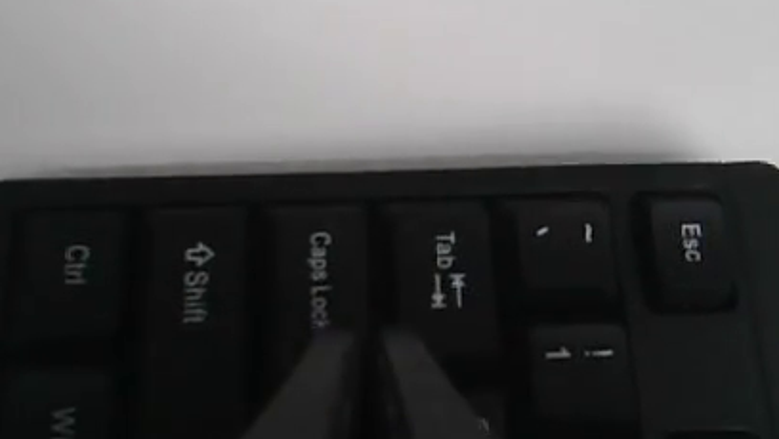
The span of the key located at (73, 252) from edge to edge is 17 mm.
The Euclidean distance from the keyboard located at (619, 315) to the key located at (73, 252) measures 84 mm.
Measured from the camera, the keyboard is 142 mm away.
